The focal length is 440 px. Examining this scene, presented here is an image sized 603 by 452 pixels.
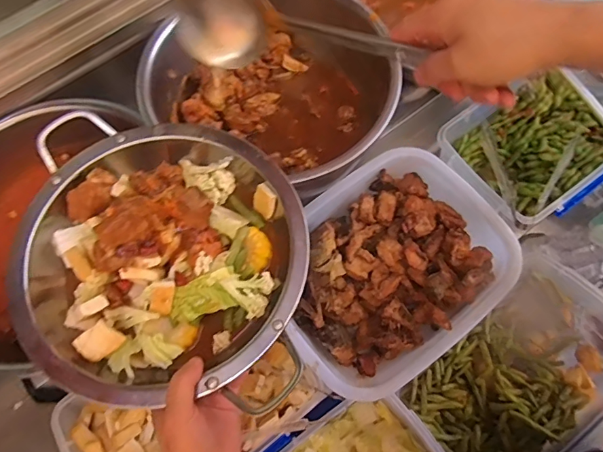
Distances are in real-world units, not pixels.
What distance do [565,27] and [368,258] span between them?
1.369 feet

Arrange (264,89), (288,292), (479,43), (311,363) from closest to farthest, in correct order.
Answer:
1. (479,43)
2. (288,292)
3. (311,363)
4. (264,89)

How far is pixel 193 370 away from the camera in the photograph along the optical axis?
396mm

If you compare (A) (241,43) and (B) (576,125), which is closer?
(A) (241,43)

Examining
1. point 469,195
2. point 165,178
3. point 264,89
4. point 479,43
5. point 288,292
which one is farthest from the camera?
point 264,89

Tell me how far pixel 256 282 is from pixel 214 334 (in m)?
0.07

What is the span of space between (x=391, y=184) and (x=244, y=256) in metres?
0.30

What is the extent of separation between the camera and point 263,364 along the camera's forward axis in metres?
0.59

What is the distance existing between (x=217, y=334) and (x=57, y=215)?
21.1cm

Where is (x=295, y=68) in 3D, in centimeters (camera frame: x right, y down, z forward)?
(-0.8, -24.9, 70.0)

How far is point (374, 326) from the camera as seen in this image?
0.62m

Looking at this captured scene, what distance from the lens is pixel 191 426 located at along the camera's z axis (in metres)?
0.38

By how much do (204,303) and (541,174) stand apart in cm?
54.2

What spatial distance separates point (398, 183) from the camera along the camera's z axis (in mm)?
663

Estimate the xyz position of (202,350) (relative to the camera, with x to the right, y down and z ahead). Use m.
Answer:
(-0.095, 0.122, 0.438)

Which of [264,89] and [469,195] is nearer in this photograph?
[469,195]

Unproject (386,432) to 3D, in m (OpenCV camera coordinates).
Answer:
(0.128, 0.311, 0.652)

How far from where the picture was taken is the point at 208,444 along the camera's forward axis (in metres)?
0.38

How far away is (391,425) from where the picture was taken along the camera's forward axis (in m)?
0.65

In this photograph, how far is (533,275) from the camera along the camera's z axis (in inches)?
24.40

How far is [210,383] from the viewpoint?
0.40 metres

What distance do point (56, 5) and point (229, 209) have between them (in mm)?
372

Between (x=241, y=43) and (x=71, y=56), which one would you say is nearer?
(x=241, y=43)
